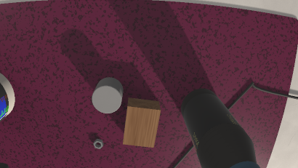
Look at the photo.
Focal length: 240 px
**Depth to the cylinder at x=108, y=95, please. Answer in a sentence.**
Looking through the camera, the cylinder at x=108, y=95 is about 8.4 inches away.

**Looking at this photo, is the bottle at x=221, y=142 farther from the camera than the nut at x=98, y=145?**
no

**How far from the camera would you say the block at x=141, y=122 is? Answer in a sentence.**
The block at x=141, y=122 lies at roughly 9.0 inches from the camera.

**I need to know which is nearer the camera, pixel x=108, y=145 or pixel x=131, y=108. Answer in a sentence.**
In the comparison between pixel x=108, y=145 and pixel x=131, y=108, the closer to the camera is pixel x=131, y=108.

